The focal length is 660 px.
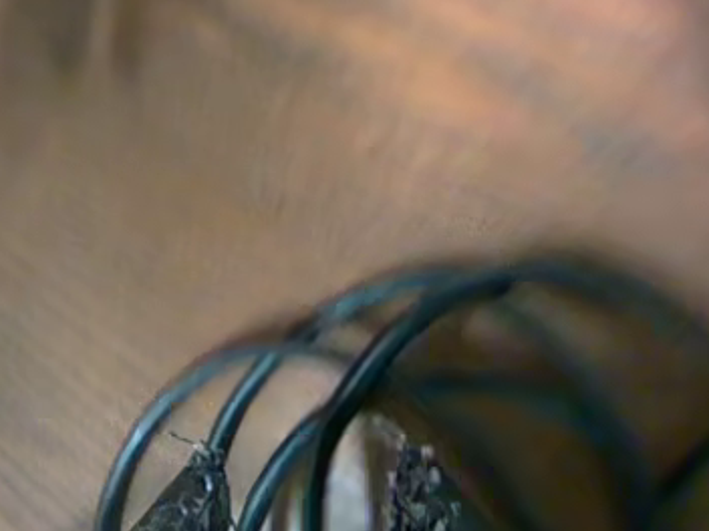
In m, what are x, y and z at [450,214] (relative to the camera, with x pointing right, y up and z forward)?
(0.019, 0.011, 0.137)

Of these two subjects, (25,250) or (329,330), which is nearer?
(329,330)

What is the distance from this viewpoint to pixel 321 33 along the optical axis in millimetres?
156

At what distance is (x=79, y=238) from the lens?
162 mm

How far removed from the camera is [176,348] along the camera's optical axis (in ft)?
0.48

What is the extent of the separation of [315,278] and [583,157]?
0.194ft

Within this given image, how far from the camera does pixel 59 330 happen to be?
0.16 m

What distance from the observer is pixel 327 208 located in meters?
0.14

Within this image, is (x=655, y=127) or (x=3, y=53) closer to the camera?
(x=655, y=127)

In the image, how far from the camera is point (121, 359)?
15.0 centimetres

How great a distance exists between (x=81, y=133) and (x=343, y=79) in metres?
0.07

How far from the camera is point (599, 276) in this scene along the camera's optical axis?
12.7cm

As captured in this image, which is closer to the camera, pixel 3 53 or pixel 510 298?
pixel 510 298

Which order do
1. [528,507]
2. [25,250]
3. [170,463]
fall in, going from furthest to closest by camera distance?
[25,250] → [170,463] → [528,507]

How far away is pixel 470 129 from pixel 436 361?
4.9 cm

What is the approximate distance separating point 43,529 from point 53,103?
112 mm

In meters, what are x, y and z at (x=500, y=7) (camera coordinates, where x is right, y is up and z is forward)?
(0.031, 0.056, 0.145)

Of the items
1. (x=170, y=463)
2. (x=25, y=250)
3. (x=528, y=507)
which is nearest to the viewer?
(x=528, y=507)

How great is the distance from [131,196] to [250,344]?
52mm

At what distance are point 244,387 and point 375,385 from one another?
29mm

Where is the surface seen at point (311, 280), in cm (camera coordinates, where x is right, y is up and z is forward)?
(-1.0, -0.3, 14.2)

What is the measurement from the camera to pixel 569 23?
14.0 cm

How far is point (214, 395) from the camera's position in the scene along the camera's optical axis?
5.59 inches
